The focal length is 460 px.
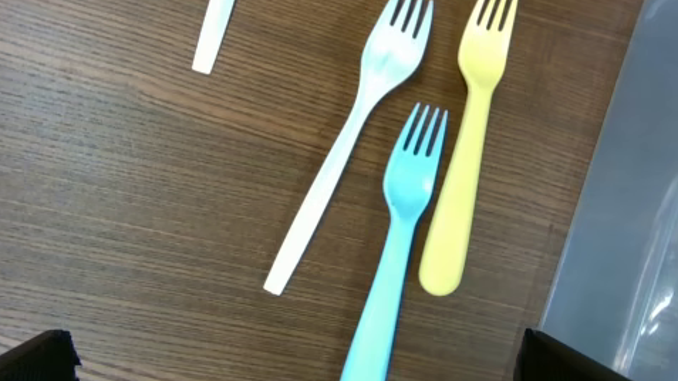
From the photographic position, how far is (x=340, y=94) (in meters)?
0.23

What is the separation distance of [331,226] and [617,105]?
0.17 meters

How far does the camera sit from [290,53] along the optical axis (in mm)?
225

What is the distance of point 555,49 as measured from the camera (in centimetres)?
25.6

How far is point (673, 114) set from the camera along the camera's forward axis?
0.27 m

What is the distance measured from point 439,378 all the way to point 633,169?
0.502ft

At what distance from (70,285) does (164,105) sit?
0.308 ft

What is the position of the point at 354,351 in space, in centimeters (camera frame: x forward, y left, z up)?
(22.5, -0.7, -7.8)

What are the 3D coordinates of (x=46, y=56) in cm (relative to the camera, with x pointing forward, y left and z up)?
(20.1, 13.6, 6.2)

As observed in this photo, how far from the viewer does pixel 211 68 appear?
21.7 centimetres

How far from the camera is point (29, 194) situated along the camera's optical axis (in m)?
0.20

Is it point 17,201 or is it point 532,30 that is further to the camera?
point 532,30

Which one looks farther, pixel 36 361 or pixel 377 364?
pixel 377 364

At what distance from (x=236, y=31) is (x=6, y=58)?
0.11 meters

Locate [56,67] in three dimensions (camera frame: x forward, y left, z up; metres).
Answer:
(0.202, 0.132, 0.057)

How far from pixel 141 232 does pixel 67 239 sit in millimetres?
33

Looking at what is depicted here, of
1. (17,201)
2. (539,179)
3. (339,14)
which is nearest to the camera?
(17,201)

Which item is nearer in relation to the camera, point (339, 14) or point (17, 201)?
point (17, 201)

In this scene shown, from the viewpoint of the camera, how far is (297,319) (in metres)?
0.22

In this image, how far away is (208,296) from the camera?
8.46 inches

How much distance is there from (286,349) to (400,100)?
13.6cm

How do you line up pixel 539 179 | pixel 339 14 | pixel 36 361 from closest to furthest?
pixel 36 361 → pixel 339 14 → pixel 539 179

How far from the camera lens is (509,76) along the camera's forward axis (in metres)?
0.25
